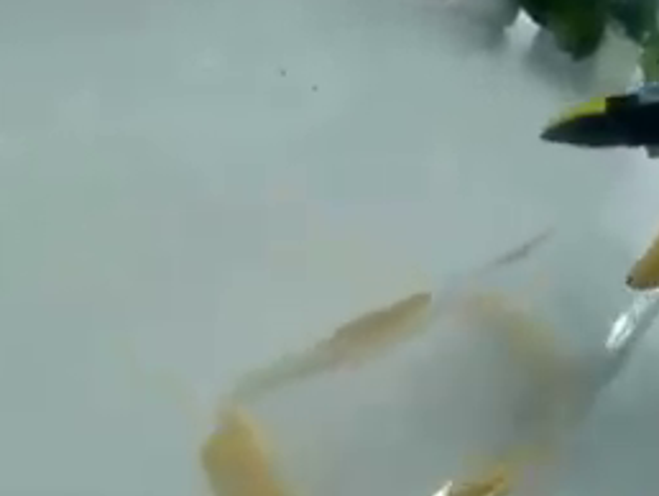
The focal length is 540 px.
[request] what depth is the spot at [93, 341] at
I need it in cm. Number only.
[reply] 23.8
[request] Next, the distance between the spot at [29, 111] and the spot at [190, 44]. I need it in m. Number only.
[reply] 0.203
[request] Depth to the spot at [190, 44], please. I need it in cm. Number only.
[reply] 52.0
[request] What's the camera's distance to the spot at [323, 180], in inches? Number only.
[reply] 15.2
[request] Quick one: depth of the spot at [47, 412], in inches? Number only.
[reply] 8.0
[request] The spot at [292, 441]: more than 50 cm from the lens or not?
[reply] No
